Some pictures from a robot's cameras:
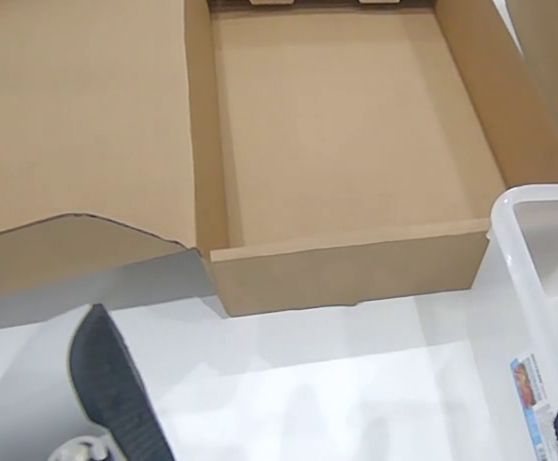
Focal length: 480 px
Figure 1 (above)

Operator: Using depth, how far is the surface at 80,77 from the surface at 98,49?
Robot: 2.4 centimetres
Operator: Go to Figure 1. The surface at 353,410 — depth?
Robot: 25.0 centimetres
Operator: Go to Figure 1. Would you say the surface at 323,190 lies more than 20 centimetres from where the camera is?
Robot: Yes
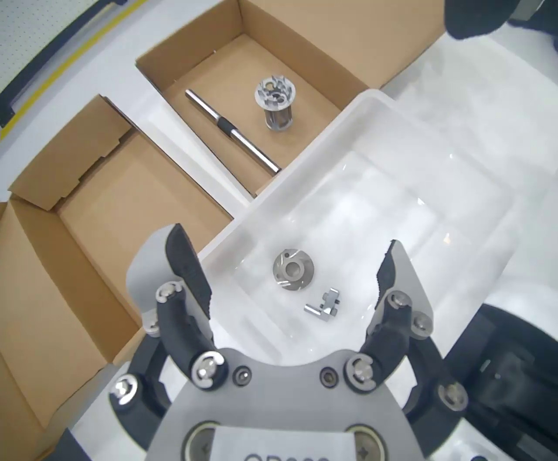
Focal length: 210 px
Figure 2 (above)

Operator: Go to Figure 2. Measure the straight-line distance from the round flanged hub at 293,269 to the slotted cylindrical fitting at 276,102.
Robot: 22.4 centimetres
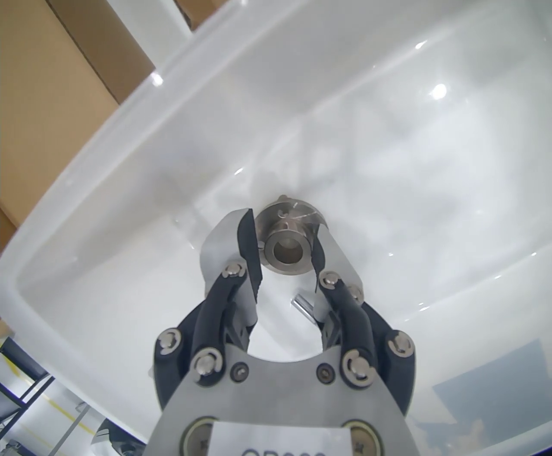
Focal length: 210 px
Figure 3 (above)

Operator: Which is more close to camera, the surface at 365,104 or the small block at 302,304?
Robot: The surface at 365,104
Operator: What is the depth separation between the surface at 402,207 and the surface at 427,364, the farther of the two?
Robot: 4.7 centimetres
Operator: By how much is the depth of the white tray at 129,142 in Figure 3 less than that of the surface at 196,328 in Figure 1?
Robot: 15.1 centimetres
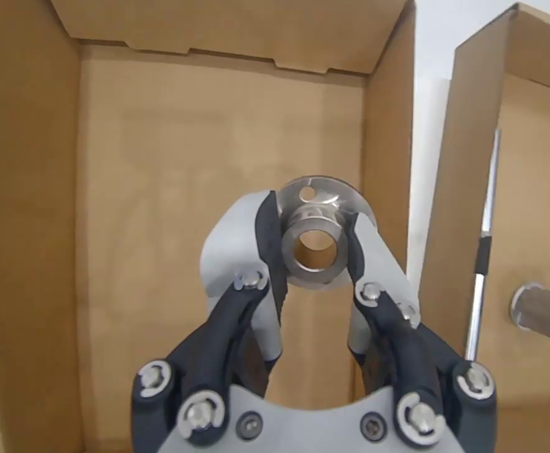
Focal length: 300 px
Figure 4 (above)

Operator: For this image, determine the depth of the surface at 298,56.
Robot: 20.6 centimetres
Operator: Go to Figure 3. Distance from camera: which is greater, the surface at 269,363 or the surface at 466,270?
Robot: The surface at 466,270
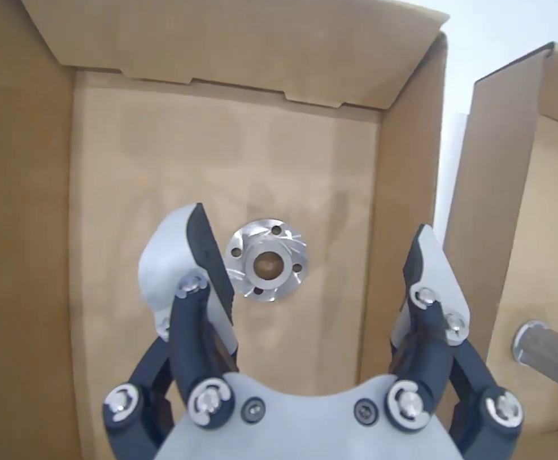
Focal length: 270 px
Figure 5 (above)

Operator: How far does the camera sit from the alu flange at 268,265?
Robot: 19.0 centimetres
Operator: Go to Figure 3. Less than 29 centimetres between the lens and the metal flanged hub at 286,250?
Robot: Yes
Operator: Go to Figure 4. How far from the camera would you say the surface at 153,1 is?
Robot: 17.3 centimetres
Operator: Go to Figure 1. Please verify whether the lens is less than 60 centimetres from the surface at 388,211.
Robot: Yes
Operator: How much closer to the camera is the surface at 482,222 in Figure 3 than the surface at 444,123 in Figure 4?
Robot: 10.8 centimetres
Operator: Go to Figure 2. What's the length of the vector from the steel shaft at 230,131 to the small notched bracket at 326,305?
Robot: 29.1 centimetres
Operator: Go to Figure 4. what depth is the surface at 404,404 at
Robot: 6.0 centimetres
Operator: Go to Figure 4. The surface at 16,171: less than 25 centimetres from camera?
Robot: Yes
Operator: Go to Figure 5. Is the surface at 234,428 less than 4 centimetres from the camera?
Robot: No
